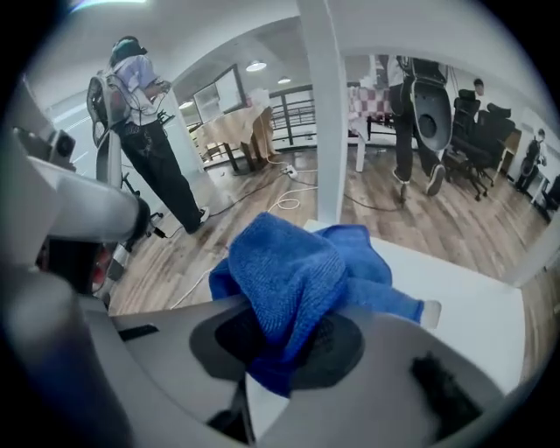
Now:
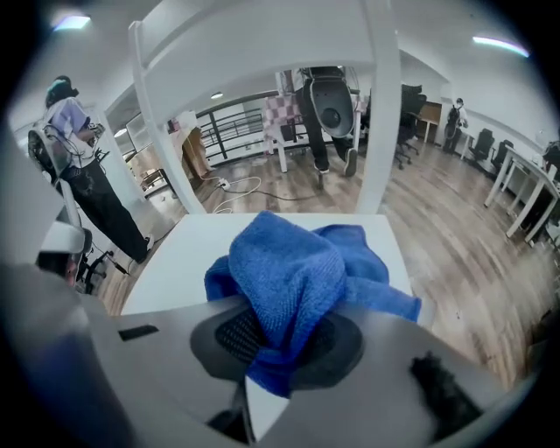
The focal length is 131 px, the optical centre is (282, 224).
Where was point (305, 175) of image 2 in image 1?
[383, 181]
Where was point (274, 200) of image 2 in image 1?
[349, 203]
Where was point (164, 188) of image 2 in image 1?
[224, 163]
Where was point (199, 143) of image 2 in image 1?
[268, 124]
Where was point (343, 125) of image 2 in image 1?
[439, 137]
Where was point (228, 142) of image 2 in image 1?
[297, 128]
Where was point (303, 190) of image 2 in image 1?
[381, 198]
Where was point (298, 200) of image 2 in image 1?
[378, 210]
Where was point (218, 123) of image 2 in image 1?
[289, 107]
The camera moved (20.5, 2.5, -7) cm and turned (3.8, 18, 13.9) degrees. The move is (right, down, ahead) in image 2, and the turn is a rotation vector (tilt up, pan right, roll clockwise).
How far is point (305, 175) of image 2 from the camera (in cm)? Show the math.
Same point in image 1: (383, 181)
Lens distortion: too large to triangulate
Depth by eye ≈ 126.9 cm
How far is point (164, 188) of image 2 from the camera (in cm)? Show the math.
Same point in image 1: (224, 163)
Lens distortion: too large to triangulate
Depth by eye ≈ 206.4 cm
